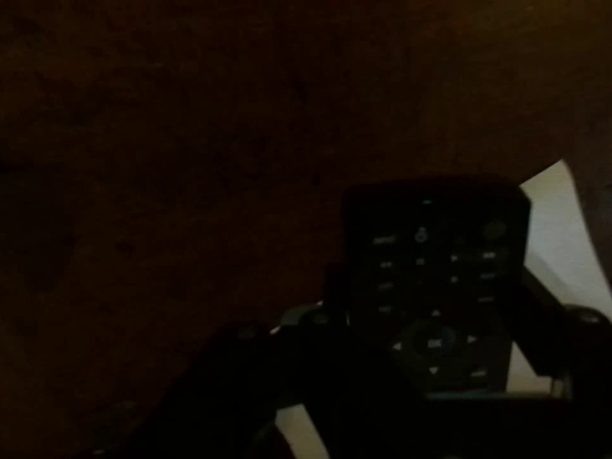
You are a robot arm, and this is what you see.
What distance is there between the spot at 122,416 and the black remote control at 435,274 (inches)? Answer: It's about 10.7 inches.
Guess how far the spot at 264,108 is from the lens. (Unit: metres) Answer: 0.264 metres, roughly.
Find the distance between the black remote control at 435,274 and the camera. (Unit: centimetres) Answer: The black remote control at 435,274 sits about 15.7 centimetres away.
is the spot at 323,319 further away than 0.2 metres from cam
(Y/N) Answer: N
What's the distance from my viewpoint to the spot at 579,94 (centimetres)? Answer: I'd say 27.2 centimetres.
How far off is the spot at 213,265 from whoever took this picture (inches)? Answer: 11.7 inches or so.
